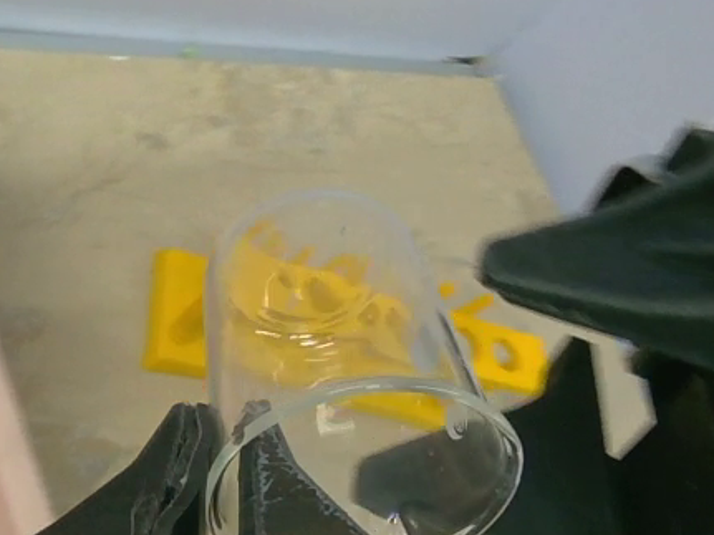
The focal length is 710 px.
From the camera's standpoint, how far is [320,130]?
573 mm

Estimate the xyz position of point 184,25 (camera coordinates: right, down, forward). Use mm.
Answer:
(-129, -179, 524)

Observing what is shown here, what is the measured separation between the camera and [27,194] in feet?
1.32

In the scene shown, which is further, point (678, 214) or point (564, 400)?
point (564, 400)

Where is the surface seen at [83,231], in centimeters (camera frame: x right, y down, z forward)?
(-16.5, -2.2, 41.3)

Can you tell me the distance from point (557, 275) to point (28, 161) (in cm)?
36.9

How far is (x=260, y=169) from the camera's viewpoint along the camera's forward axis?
0.52 metres

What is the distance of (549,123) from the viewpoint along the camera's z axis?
739 millimetres

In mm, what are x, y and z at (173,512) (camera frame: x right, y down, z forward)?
(-22, 30, 83)

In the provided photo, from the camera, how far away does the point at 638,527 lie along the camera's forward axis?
19.6 centimetres

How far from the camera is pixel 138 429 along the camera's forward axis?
1.248ft

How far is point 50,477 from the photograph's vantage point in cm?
34.2

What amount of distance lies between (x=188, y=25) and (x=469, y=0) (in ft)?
0.87

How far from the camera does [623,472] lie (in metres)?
0.21

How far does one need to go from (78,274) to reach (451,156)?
0.37 meters

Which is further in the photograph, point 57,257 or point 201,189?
point 201,189

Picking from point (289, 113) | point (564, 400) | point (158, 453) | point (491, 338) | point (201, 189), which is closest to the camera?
point (158, 453)

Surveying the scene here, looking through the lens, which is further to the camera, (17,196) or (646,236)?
(17,196)

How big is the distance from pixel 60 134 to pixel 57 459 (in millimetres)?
204

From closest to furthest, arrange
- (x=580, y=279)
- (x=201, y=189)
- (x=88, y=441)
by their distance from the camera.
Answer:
(x=580, y=279) < (x=88, y=441) < (x=201, y=189)

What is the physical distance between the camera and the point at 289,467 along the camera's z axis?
102 mm

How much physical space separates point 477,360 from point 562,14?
0.43 m

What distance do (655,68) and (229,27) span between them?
1.222ft
